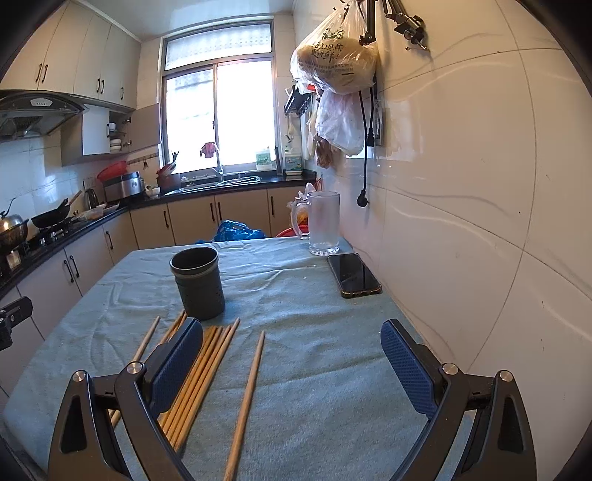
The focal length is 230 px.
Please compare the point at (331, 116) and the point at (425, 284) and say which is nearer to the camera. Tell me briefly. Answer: The point at (425, 284), it seems.
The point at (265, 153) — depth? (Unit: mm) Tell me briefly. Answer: Estimated at 1918 millimetres.
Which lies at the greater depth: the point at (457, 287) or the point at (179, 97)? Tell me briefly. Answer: The point at (179, 97) lies farther out.
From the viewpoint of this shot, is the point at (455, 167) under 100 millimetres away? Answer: no
